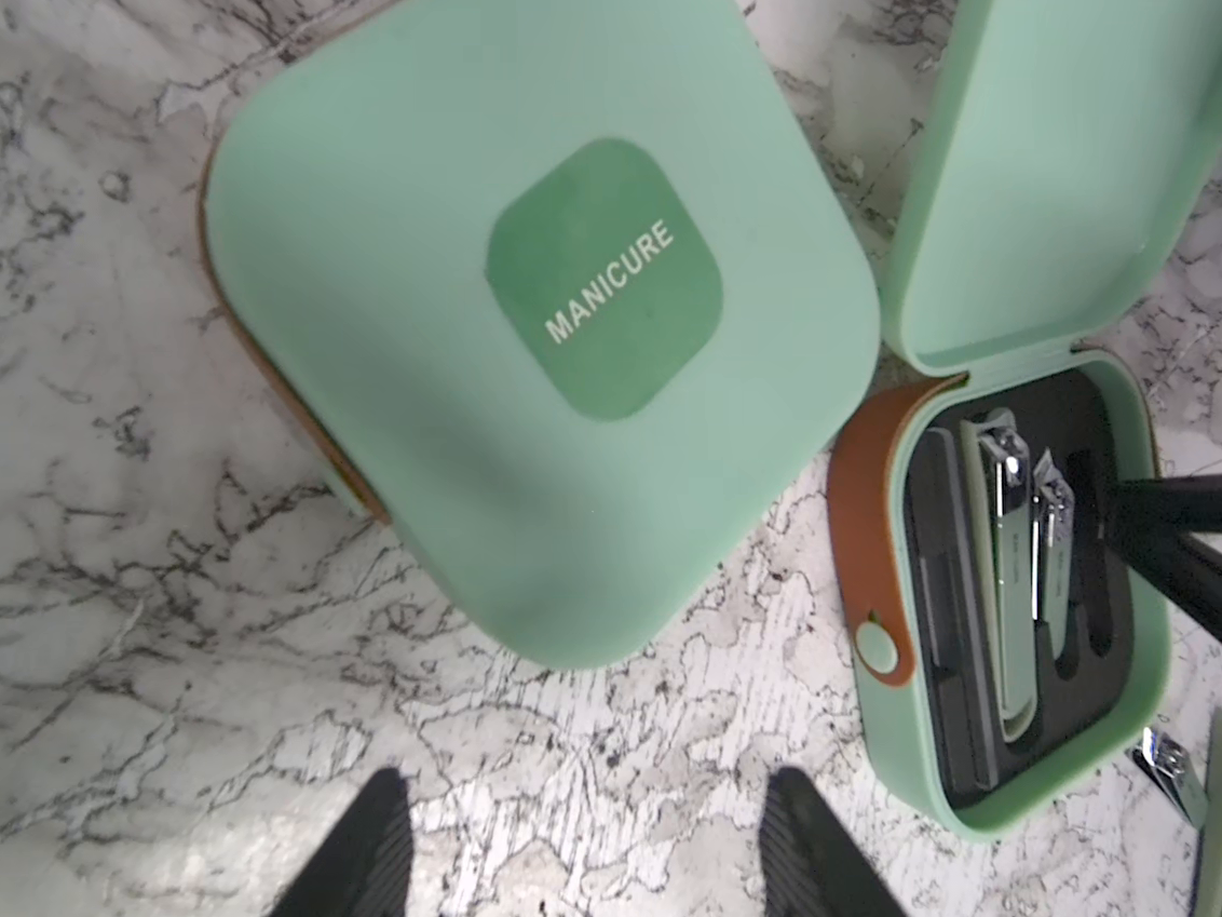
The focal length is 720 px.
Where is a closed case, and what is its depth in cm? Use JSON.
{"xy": [540, 284], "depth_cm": 11.8}
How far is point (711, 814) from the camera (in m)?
0.165
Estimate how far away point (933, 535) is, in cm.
17.9
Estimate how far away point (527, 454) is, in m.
0.117
